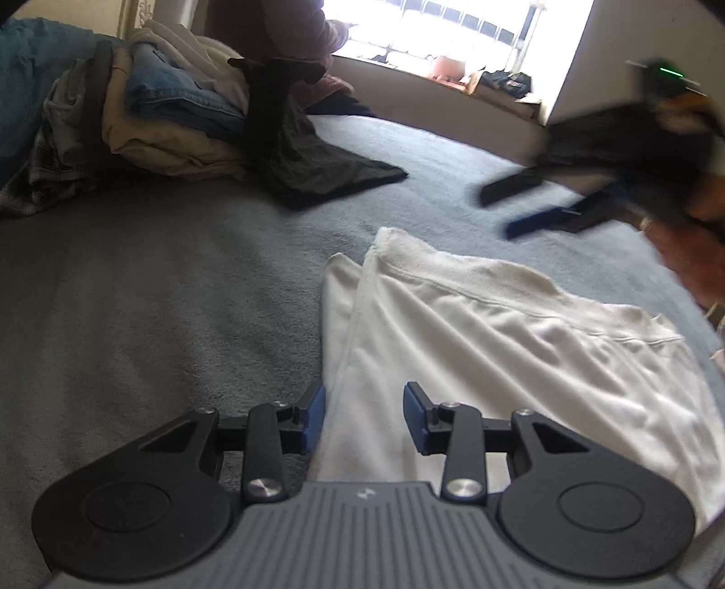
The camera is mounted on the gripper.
camera depth of the surface at (498, 300) (centimetres) ... 26.7
depth of the surface at (235, 446) (centimetres) ... 8.5
more remote of the surface at (340, 178) and the surface at (461, 142) ... surface at (461, 142)
the surface at (366, 199) compared to the surface at (390, 54), nearer ... surface at (366, 199)
depth at the surface at (535, 101) (centimetres) ... 135.7
